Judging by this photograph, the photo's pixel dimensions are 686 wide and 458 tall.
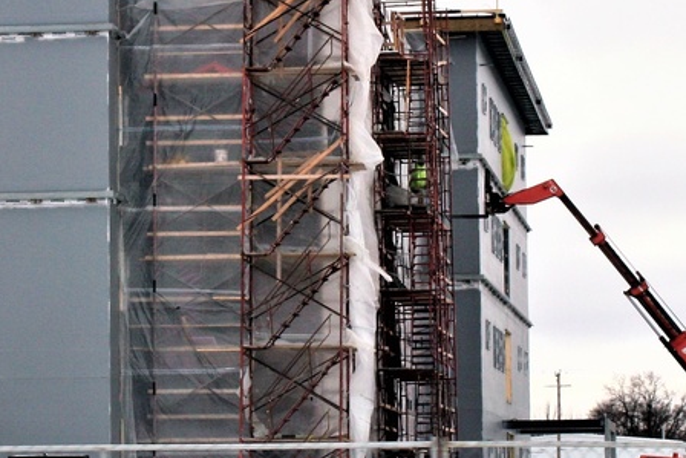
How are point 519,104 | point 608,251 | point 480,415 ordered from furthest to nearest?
point 519,104, point 480,415, point 608,251

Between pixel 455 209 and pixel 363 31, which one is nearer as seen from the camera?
pixel 363 31

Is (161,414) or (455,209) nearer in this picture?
(161,414)

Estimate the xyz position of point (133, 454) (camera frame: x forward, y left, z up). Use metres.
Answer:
(43.17, 4.46, -4.81)

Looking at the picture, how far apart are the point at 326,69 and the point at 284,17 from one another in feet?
5.54

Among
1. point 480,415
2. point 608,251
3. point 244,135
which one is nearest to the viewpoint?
point 244,135

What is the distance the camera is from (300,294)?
43.9 metres

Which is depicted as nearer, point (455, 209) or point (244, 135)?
point (244, 135)

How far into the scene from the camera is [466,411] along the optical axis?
206 feet

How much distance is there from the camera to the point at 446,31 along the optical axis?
2411 inches

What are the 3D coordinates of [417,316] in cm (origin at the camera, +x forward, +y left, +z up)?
(5756, -209, -246)

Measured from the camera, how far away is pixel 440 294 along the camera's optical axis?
54.0 m

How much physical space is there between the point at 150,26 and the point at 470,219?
21461mm

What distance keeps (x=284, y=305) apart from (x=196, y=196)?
3062 millimetres

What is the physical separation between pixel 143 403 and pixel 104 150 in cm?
560

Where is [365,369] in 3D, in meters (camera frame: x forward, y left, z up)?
(44.79, -0.48, -3.10)

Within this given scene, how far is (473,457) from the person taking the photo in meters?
62.5

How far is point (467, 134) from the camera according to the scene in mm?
64490

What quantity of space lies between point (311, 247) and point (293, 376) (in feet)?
9.26

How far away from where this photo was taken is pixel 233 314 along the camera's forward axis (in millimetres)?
43943

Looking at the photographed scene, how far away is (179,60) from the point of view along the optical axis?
44.8m

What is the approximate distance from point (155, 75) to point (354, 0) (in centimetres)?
472

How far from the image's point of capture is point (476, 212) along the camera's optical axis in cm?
6413
